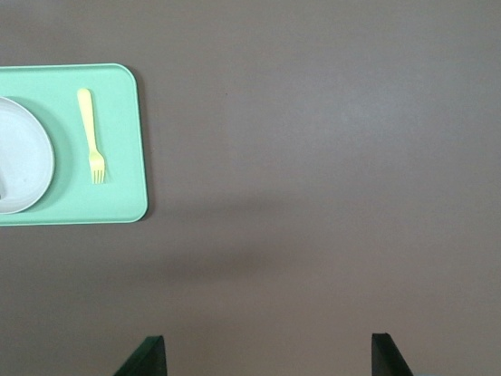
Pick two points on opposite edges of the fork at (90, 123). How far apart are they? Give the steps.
Actual span: about 15.9 cm
Opposite edges: (84, 87), (100, 182)
Apparent span = sqrt((100 - 84)^2 + (182 - 87)^2) = 96 px
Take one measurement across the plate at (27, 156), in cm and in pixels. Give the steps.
Actual span: about 16.7 cm
Opposite edges: (27, 110), (27, 207)
Apparent span = 207 - 110 = 97 px
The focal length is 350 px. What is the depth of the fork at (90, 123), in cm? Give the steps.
Distance from the camera = focal length * actual span / apparent span = 350 * 15.9 / 96 = 58.0 cm
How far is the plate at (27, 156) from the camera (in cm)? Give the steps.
Distance from the camera = focal length * actual span / apparent span = 350 * 16.7 / 97 = 60.3 cm
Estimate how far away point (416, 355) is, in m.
0.66
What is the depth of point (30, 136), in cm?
59.2
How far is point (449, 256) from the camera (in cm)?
62.5
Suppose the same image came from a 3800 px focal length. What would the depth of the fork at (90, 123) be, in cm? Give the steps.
Distance from the camera = focal length * actual span / apparent span = 3800 * 15.9 / 96 = 629.4 cm
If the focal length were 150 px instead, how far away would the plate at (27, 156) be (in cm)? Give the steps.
Distance from the camera = focal length * actual span / apparent span = 150 * 16.7 / 97 = 25.8 cm
